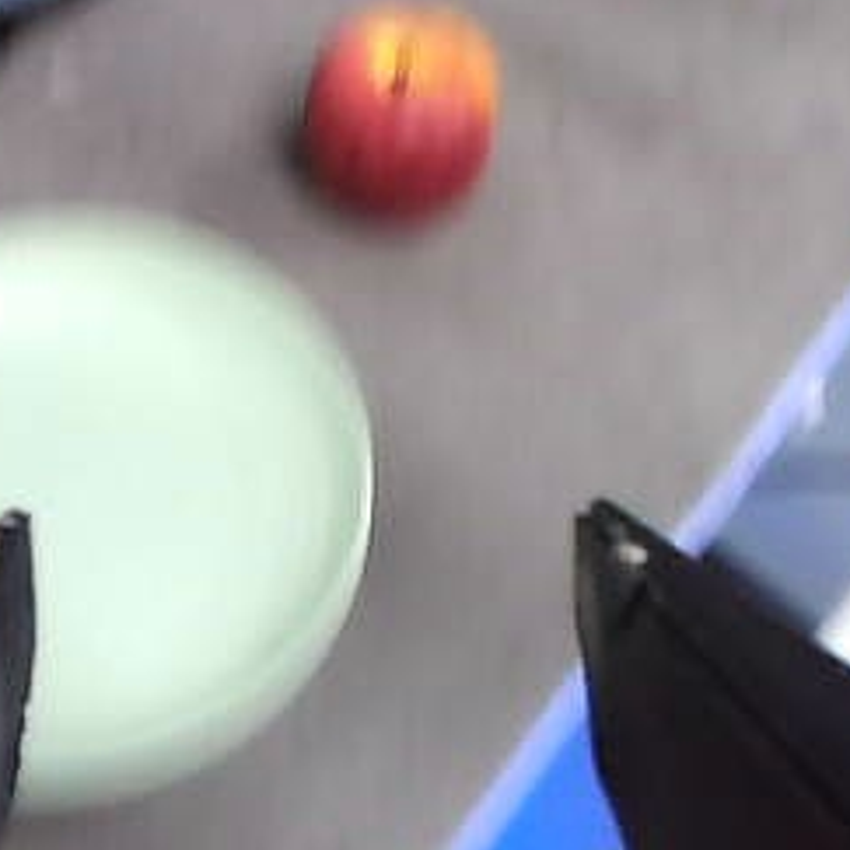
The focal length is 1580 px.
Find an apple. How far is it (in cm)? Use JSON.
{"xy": [397, 110], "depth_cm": 55.3}
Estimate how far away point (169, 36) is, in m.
0.65
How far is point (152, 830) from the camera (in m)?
0.45
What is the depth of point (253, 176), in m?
0.60
